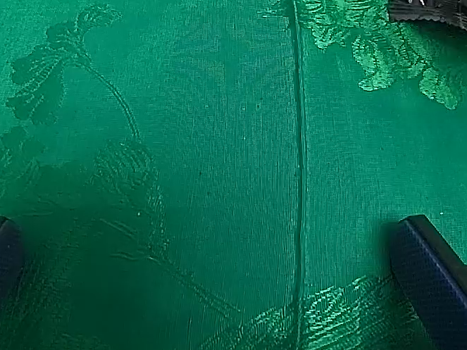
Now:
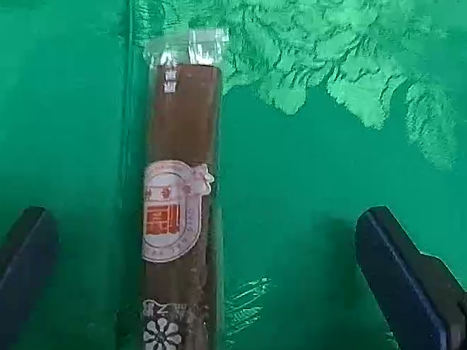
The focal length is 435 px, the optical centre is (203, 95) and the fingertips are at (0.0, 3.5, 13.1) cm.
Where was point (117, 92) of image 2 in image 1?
[286, 73]
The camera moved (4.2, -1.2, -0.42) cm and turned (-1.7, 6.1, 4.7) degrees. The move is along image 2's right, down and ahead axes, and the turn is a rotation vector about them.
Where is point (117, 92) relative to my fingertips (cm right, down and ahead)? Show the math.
Same point in image 1: (286, 73)
Lens distortion: small
With the camera's turn undone = (286, 73) rotated by (1.7, -6.1, -4.7) degrees = (236, 56)
Parallax in x = 236 - 117 = 119 px
Pixels from centre = 236 - 203 = 33 px
Depth = (focal length * move right - pixels from centre * move ahead) / parallax = (435 * 4.2 - 33 * (-0.42)) / 119 = (1827 - (-13.86)) / 119 = 1840.86 / 119 = 15.5 cm
Right of the camera = (x - centre x) * depth / focal length = (117 - 203) * 15.5 / 435 = -3.1 cm
Down from the camera = (y - centre y) * depth / focal length = (92 - 95) * 15.5 / 435 = -0.1 cm
From the fingertips = (right, down, depth) - fingertips = (-3.1, -0.1, 15.5) - (0.0, 3.5, 13.1) = (-3.1, -3.6, 2.4) cm
Between the fingers? no
